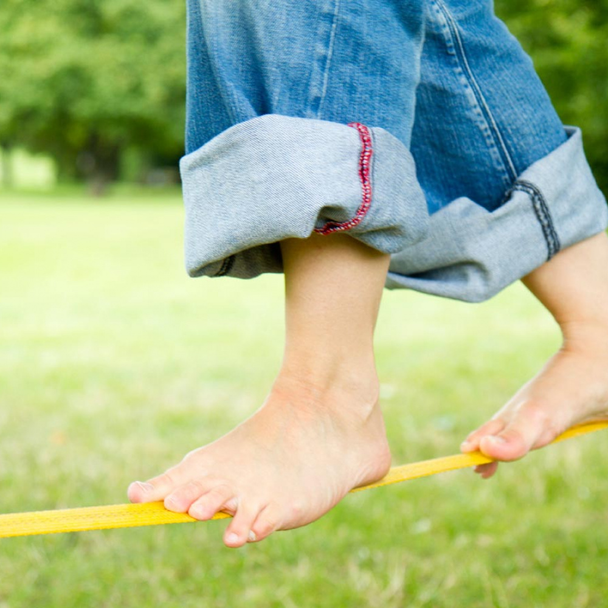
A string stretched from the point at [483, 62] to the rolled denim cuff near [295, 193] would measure 24.8 cm.
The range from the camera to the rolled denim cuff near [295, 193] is 92.3 cm.
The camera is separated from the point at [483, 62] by 106.7 cm.
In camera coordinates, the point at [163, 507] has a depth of 92.4 cm.
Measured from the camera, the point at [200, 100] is 100.4 cm away.
